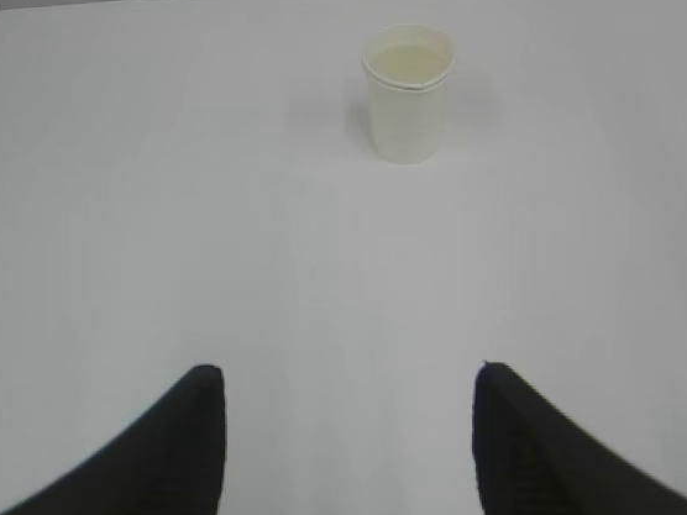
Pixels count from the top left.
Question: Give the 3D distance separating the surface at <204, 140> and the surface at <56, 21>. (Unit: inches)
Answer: 10.2 in.

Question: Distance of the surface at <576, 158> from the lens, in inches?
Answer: 19.2 in.

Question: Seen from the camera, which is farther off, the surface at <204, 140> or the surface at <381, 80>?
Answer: The surface at <204, 140>.

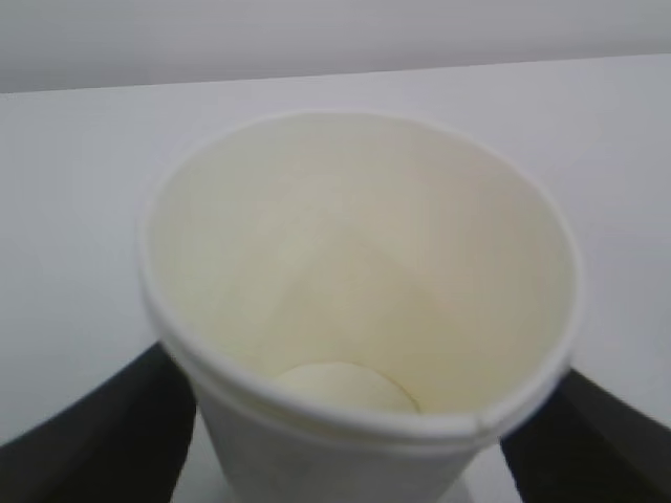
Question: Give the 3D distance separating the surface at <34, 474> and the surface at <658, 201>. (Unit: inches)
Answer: 10.4 in.

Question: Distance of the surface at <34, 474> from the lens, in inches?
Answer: 2.6 in.

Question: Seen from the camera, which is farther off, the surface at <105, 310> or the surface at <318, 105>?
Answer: The surface at <318, 105>.

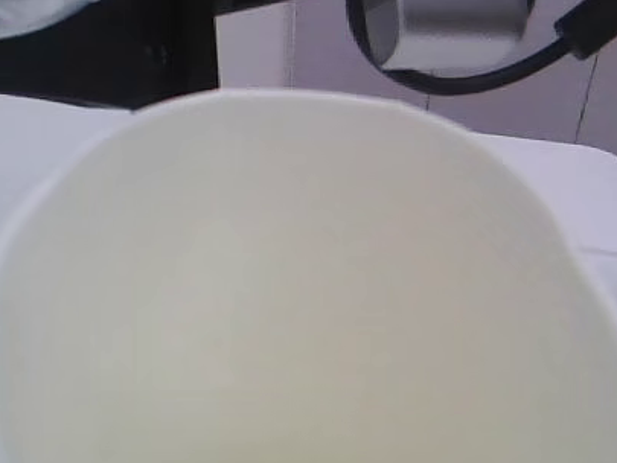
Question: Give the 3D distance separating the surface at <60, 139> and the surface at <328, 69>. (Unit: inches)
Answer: 61.0 in.

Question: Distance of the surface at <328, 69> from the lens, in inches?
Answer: 77.8 in.

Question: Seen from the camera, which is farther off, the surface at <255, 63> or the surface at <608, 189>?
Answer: The surface at <255, 63>.

